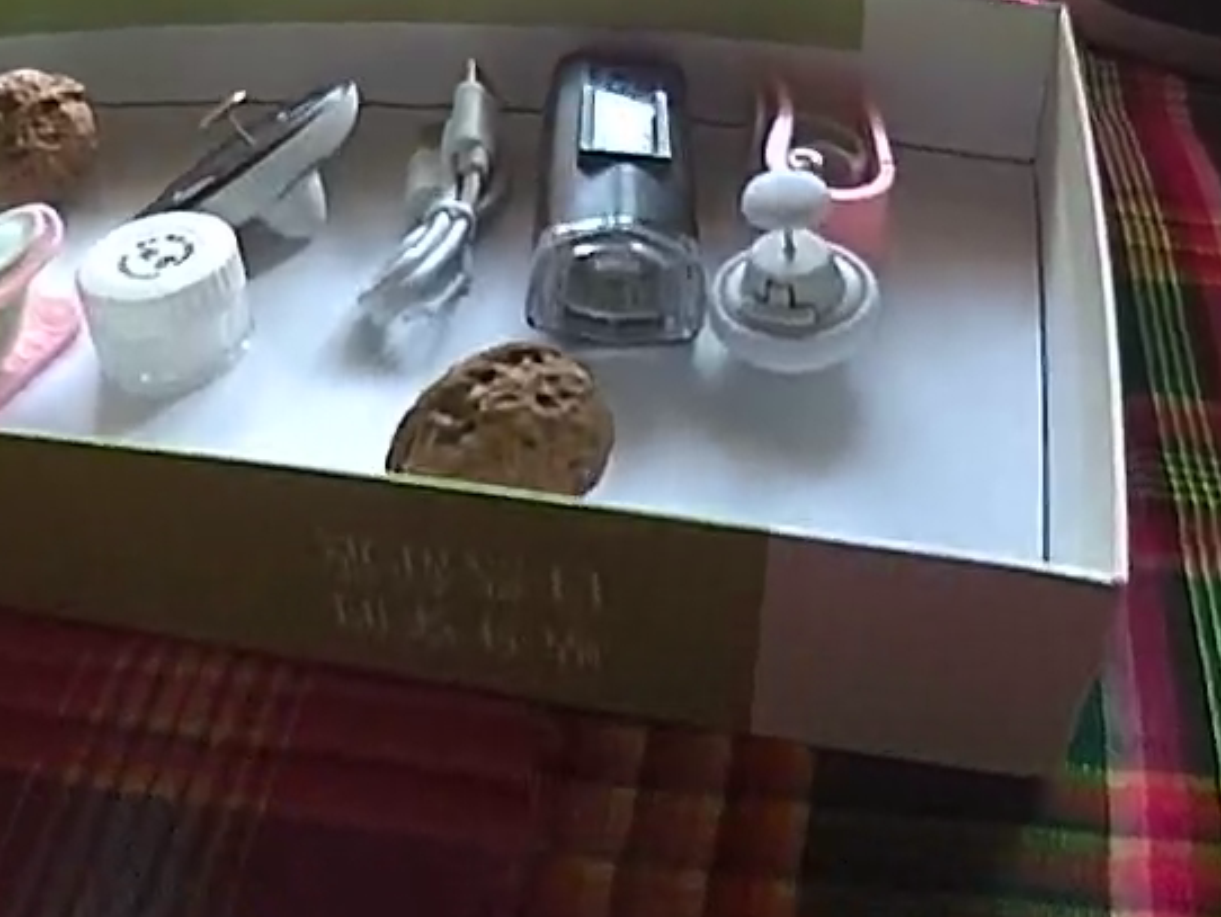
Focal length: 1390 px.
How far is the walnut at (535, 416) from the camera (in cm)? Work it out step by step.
Physical span ≈ 2.6 cm
Opposite edges: (415, 401), (614, 427)
Apparent span = sqrt((614 - 415)^2 + (427 - 401)^2) = 201 px
Distance = focal length * physical span / apparent span = 1390 * 2.6 / 201 = 18.0 cm
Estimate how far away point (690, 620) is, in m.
0.15
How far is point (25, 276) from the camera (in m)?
0.21
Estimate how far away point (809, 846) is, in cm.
15.6
